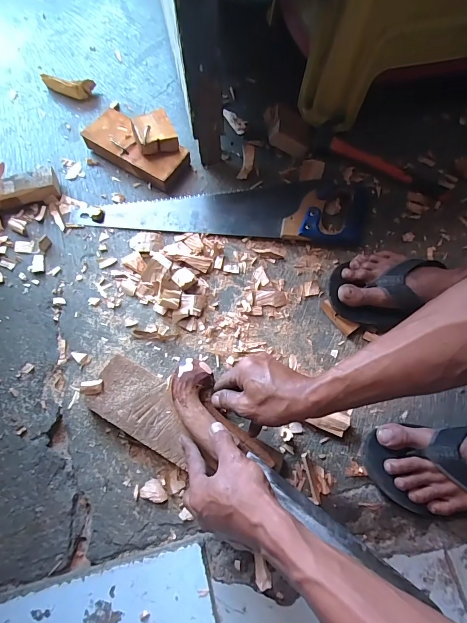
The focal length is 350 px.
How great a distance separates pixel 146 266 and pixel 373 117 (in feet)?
1.623

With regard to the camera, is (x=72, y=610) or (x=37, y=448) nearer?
(x=72, y=610)

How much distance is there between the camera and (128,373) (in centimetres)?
49.0

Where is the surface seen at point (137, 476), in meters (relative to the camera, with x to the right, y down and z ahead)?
(-0.130, 0.222, 0.475)

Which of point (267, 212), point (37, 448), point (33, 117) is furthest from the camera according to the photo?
point (33, 117)

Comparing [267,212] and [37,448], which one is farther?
[267,212]

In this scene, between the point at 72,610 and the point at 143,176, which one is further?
the point at 143,176

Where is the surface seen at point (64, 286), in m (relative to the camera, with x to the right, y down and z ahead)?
(-0.265, -0.039, 0.553)

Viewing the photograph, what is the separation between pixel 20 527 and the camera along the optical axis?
455mm

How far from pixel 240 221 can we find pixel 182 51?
0.792ft

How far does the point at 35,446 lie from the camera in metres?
0.482

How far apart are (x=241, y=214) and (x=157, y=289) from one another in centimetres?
19.0

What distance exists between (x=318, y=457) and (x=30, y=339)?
0.454 m

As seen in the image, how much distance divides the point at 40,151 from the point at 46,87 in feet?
0.479

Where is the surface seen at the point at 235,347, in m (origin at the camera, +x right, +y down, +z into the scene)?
(0.003, 0.055, 0.530)

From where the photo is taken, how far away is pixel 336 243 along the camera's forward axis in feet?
1.903

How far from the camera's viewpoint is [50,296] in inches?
21.56

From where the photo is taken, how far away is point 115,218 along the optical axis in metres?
0.588

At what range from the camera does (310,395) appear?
363mm

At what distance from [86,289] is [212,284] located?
0.198 m

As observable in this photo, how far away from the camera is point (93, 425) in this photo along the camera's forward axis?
0.491m

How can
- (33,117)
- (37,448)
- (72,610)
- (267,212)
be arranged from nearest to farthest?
(72,610) < (37,448) < (267,212) < (33,117)

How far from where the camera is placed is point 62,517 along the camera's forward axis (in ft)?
1.513
